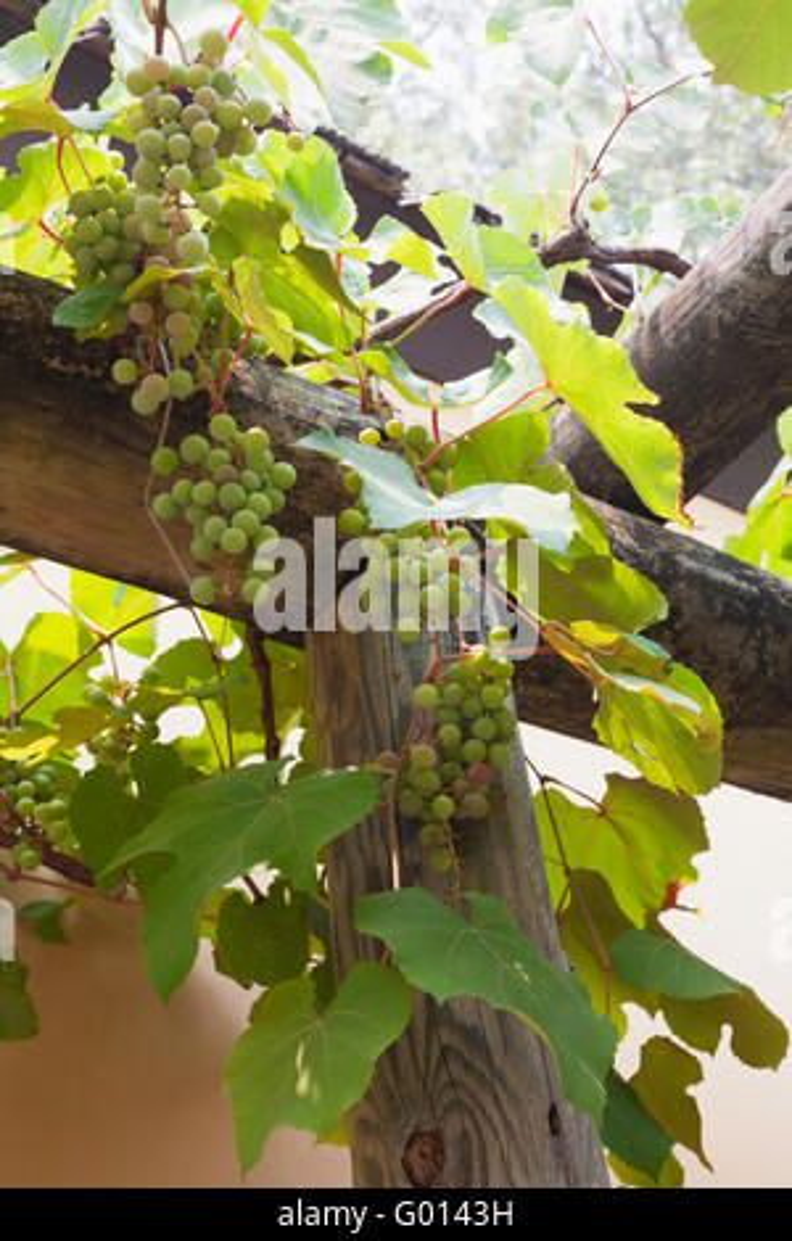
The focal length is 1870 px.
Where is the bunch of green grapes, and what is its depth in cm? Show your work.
Location: (170, 225)
Endpoints: (149, 415), (207, 33)
Span in the image = √((207 - 149)² + (415 - 33)²) = 386 px
True span ≈ 21.8 cm
Distance from the camera = focal length · true span / span in the image = 1870 · 21.8 / 386 = 105.6 cm
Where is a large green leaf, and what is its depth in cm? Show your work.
Location: (458, 505)
Endpoints: (299, 447), (574, 532)
Span in the image = √((574 - 299)² + (532 - 447)²) = 288 px
True span ≈ 14.4 cm
Distance from the camera = focal length · true span / span in the image = 1870 · 14.4 / 288 = 93.5 cm
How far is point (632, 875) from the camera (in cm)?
142.5
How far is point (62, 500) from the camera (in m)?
1.103
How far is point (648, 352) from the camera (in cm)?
153.3
